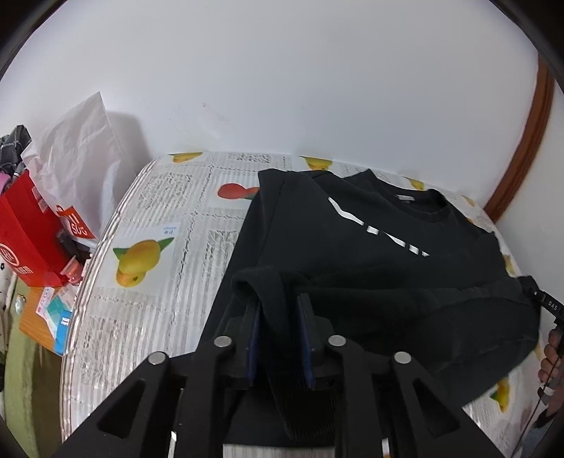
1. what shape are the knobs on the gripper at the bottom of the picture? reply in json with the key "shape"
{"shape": "round"}
2. Answer this for the image: the point at column 204, row 170 closer to the camera than the spot seen at column 158, row 197? True or false?
False
3. The point at column 406, row 160 is it farther from camera than the point at column 177, row 383? True or false?
True
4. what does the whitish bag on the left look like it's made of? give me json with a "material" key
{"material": "plastic"}
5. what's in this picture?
a black garment with its sleeves folded across it lies on a fruit-print tablecloth against a white wall, with some bags and clutter off to the left and black gripper parts in front.
6. The wall seen at column 282, row 87 — depth, in m?
It's about 0.297 meters away.
